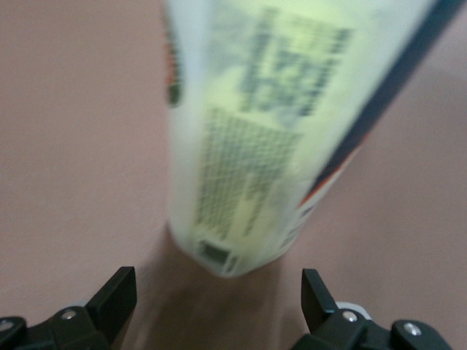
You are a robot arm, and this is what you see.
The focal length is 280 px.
What left-right and up-down translation of the end effector aligns it with the can located at <248, 161>, leaving depth alone?
Options: right 0.6 in / up 2.9 in | right 0.6 in / down 2.9 in
right 0.6 in / up 2.9 in

